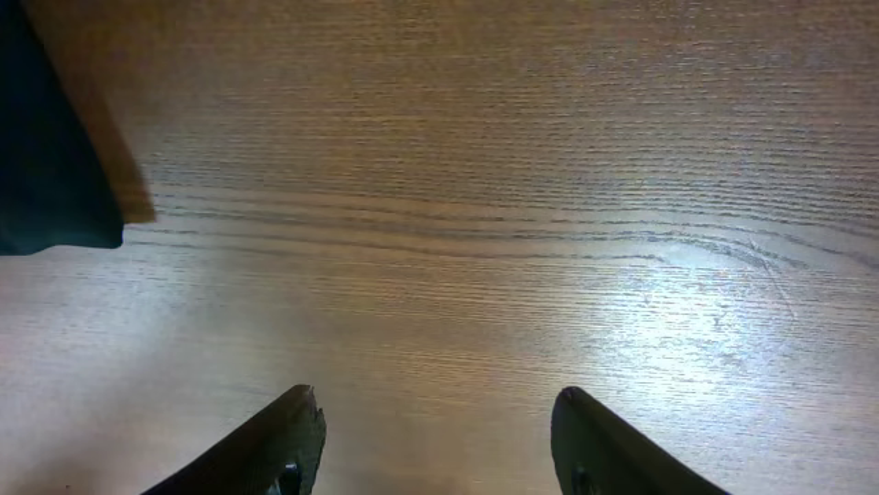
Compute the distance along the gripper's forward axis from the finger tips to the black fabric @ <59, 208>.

roughly 0.150 m

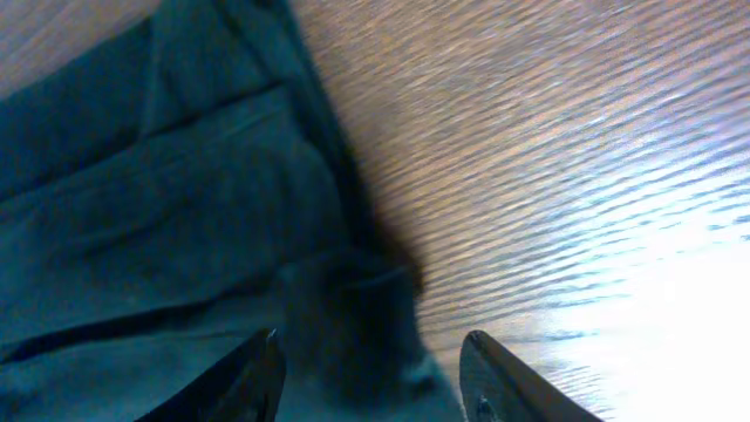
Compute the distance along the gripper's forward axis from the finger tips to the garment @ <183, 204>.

roughly 0.044 m

